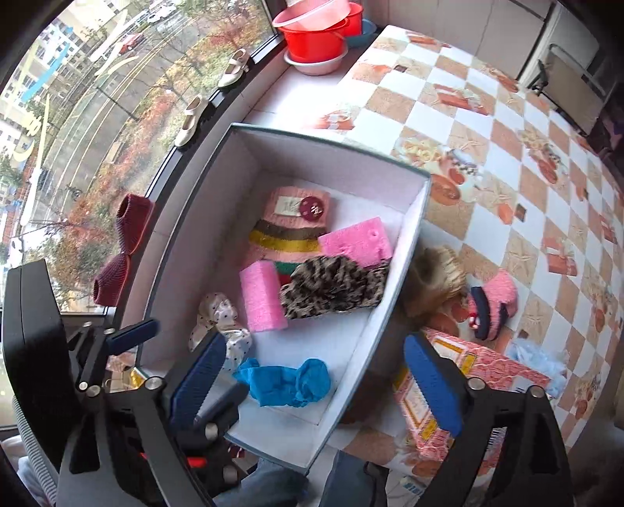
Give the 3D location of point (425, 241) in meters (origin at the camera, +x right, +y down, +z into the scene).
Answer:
(0.132, -0.030, 0.265)

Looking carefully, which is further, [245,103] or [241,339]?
[245,103]

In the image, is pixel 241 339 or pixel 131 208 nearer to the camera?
pixel 241 339

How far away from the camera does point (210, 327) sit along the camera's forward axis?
26.4 cm

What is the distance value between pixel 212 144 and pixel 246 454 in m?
1.20

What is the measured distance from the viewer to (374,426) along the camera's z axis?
24.1 centimetres

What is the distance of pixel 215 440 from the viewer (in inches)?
3.70

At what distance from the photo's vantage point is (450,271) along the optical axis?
215 mm

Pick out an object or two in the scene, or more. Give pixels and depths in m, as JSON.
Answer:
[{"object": "fuzzy pink mitten", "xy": [493, 304], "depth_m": 0.201}]

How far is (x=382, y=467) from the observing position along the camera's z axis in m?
0.23

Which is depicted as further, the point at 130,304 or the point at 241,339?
the point at 130,304

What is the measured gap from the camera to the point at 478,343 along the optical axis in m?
0.24

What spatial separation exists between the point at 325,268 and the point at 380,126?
23.6cm

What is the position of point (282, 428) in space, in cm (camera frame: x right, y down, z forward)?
(-3.5, 17.6, 21.9)

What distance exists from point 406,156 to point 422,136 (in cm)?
4.9

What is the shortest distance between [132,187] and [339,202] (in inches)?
98.07

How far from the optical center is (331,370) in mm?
257

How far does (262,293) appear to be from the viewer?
236 millimetres
